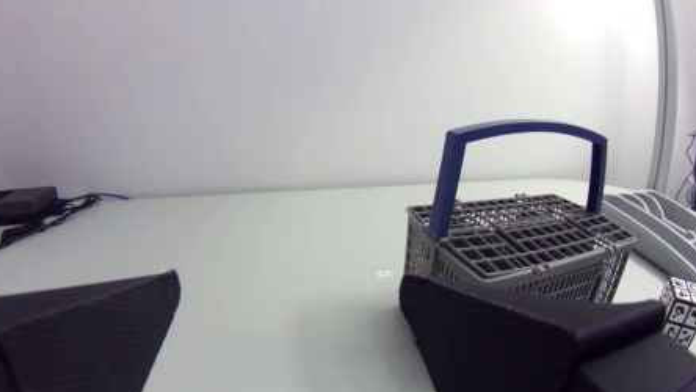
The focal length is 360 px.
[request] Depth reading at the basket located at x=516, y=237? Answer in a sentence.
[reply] The distance between the camera and the basket located at x=516, y=237 comes out to 11.6 in.
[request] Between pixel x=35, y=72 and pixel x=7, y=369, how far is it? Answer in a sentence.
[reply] A string stretched from pixel x=7, y=369 to pixel x=35, y=72 would measure 36.0 in.
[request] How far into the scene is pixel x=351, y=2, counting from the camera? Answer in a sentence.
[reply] Pixel x=351, y=2 is at a depth of 27.3 in.
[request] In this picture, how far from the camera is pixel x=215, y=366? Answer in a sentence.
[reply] The distance between the lens and pixel x=215, y=366 is 11.2 in.
